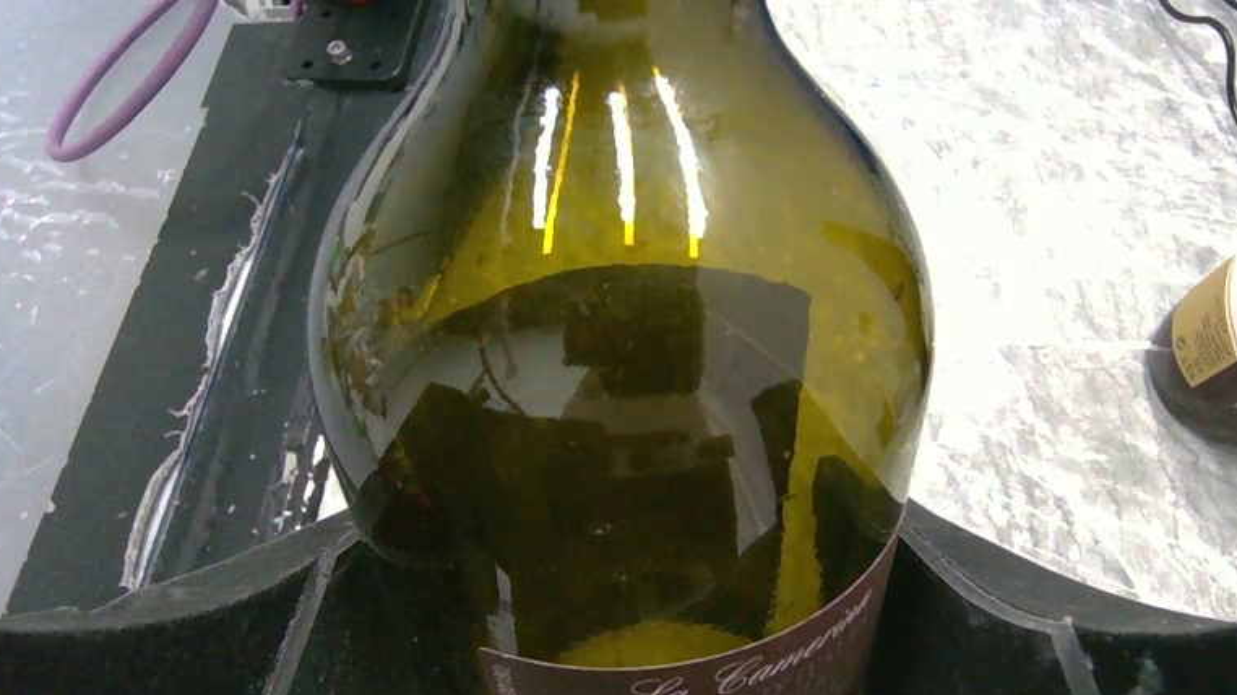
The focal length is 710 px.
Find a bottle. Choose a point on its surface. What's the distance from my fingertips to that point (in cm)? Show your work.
Where the fingertips would meet: at (649, 475), depth ≈ 14.9 cm
Bottle: at (622, 328), depth ≈ 6.0 cm
Ahead = object depth - fingertip depth = 6.0 - 14.9 = -8.9 cm
Right of the fingertips ≈ 0.1 cm
Down from the fingertips ≈ -2.4 cm
Straight-line distance = sqrt(ahead^2 + right^2 + down^2) = sqrt((-8.9)^2 + 0.1^2 + (-2.4)^2) = 9.2 cm
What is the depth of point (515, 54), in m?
0.061
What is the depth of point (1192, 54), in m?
0.382
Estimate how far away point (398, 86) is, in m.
0.393
